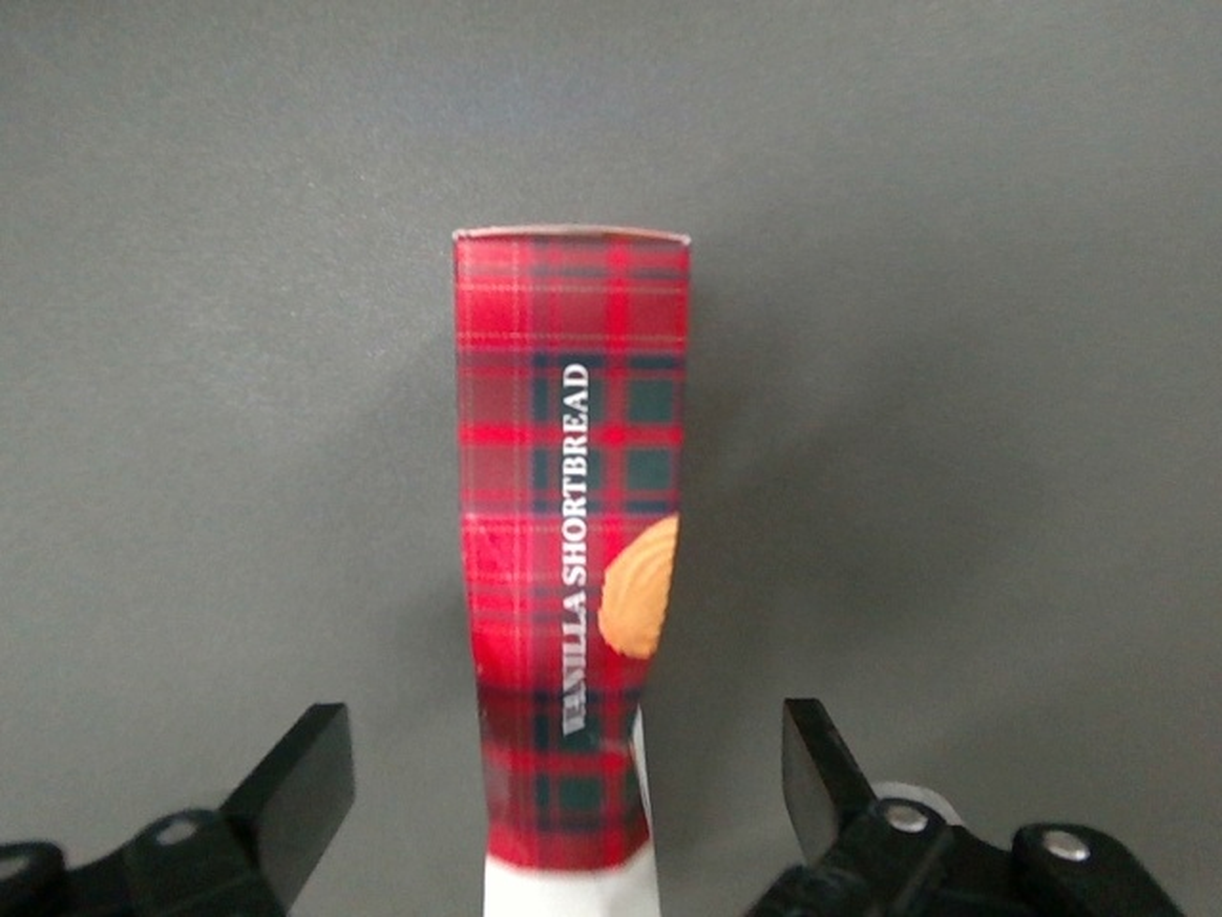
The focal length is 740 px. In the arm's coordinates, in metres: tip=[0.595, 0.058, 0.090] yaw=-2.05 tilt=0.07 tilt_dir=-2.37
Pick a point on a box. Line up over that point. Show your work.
Box: at (568, 554)
Spot straight below the gripper: (561, 705)
Error right in the picture ≈ 0.002 m
Error up in the picture ≈ 0.039 m
Picture right, in the arm's axes = (cos(yaw), sin(yaw)) = (cos(-2.05), sin(-2.05)) = (-0.461, -0.887)
Picture up, in the arm's axes = (-sin(yaw), cos(yaw)) = (0.887, -0.461)
Move = error right · picture right + error up · picture up = 0.002 · (-0.461, -0.887) + 0.039 · (0.887, -0.461) = (0.034, -0.020) m
Goal = tip + move = (0.595, 0.058) + (0.034, -0.020) = (0.629, 0.038) m
Length of the move = √(0.034² + (-0.020)²) = 0.039 m
Lined up before moving (within 0.02 m)? 0.039 ≥ 0.02, so no
